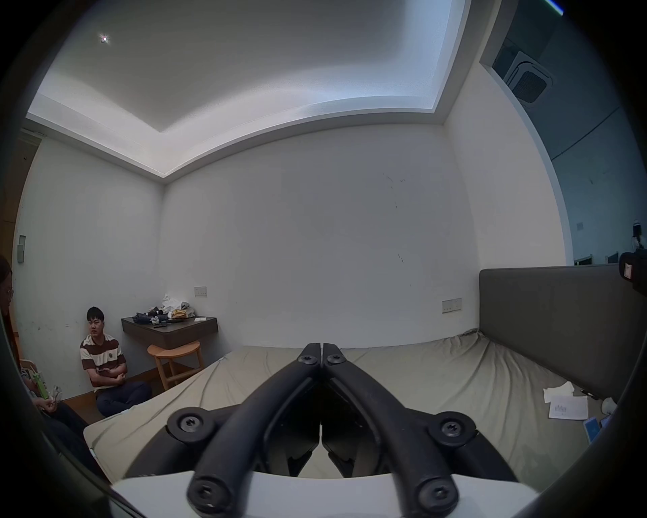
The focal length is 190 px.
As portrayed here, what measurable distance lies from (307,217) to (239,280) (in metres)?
0.787

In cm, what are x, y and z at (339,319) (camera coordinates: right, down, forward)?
(11.3, 43.9, 137.1)

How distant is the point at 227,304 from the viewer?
1549mm

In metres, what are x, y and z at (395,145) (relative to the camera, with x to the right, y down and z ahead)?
(0.609, -0.978, 1.374)

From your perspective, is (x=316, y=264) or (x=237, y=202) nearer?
(x=316, y=264)

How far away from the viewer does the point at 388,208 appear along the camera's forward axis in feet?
4.455

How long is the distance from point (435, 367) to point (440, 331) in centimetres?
45.8

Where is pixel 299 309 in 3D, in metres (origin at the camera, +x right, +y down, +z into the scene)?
(-0.185, 0.380, 1.429)

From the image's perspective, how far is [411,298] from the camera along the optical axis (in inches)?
50.72

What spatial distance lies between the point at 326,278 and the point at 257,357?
784mm

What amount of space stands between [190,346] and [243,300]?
60.2 centimetres

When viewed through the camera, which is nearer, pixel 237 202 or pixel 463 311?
pixel 463 311

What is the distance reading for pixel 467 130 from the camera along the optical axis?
3.203ft

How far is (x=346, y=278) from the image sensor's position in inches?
54.39

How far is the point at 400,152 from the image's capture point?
136.4 cm

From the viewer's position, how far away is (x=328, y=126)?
145.6 cm

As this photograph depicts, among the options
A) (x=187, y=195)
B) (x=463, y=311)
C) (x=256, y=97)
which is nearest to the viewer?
(x=463, y=311)

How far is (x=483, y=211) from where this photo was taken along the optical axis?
3.521ft

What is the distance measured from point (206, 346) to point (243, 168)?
180.8cm

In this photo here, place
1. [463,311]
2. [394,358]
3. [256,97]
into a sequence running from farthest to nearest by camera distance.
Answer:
1. [256,97]
2. [463,311]
3. [394,358]

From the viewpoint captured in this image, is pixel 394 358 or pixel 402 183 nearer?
pixel 394 358

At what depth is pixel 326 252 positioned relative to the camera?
1418 mm

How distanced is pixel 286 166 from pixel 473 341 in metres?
2.029
